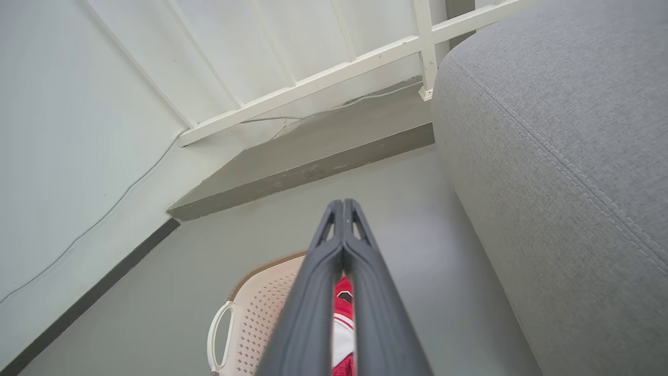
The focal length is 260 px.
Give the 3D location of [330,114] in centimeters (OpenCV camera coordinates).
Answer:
(-1.2, -27.7, 98.2)

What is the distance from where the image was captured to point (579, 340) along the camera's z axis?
7.08 inches

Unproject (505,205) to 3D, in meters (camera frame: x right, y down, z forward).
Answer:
(0.177, 0.020, 0.261)

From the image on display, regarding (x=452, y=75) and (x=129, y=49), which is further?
(x=129, y=49)

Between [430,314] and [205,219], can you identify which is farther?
[205,219]

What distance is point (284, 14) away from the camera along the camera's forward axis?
33.14 inches

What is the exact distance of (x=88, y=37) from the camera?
2.170ft

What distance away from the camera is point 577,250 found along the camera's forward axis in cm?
17.9

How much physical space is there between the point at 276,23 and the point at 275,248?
0.74 metres

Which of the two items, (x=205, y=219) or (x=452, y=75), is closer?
(x=452, y=75)

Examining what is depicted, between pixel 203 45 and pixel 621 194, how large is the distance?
871 mm

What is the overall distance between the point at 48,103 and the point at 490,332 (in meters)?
1.14

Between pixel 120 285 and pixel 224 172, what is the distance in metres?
0.52

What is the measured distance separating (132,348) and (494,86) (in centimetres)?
96.7

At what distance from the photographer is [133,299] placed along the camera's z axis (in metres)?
0.78

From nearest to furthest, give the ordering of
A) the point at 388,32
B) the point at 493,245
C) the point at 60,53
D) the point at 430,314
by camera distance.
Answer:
the point at 493,245 < the point at 430,314 < the point at 60,53 < the point at 388,32

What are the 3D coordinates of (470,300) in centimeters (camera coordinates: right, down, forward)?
(23.4, 19.5, 43.1)

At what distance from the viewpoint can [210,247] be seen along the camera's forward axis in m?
0.81

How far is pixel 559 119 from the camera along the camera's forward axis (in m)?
0.22

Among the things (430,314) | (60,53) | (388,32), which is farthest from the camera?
(388,32)

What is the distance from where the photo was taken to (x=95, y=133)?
0.73 m

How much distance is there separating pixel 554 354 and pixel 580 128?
0.657 feet

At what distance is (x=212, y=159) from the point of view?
38.83 inches
